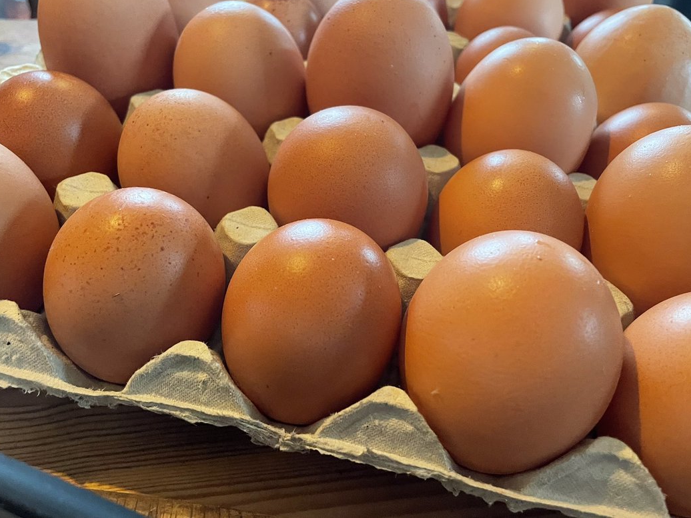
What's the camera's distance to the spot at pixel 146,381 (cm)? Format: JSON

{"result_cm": 16.8}

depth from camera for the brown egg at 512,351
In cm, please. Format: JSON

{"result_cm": 14.4}

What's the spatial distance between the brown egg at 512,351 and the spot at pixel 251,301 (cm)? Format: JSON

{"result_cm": 5.7}

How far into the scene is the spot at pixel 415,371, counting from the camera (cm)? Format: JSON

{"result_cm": 15.9}

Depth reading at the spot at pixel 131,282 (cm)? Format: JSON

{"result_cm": 16.5}

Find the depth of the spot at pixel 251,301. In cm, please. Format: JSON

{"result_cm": 16.4}

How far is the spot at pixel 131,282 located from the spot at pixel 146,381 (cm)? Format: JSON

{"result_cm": 2.3}

